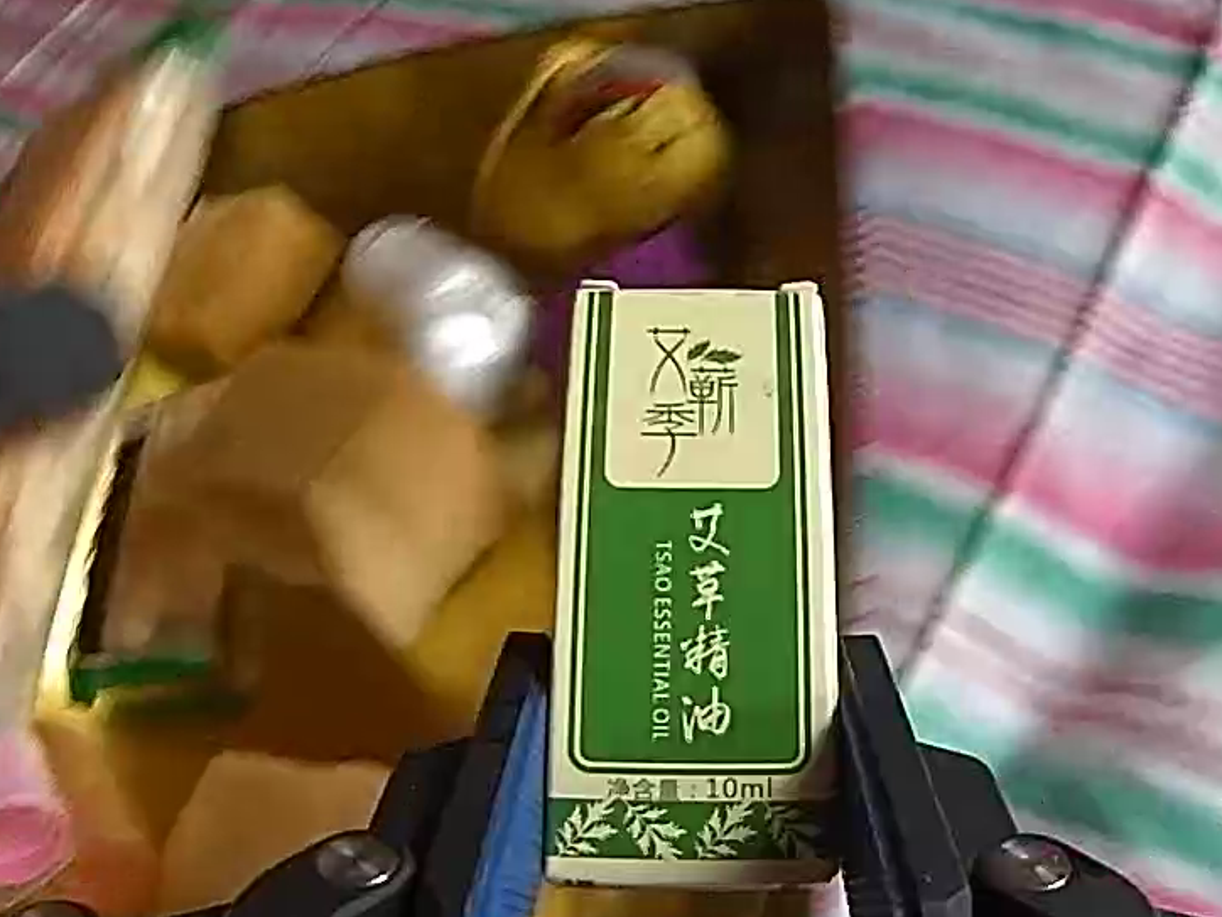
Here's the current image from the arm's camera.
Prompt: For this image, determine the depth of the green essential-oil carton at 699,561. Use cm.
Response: 11.0

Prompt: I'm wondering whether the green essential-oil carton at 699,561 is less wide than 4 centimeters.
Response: yep

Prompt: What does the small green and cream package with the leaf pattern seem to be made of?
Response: Thin cardboard

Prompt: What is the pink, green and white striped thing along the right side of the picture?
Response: A striped cloth

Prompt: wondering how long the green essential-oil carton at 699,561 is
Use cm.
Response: 6.7

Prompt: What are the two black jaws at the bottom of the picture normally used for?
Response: Gripping and holding objects

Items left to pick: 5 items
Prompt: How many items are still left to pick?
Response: 5 items

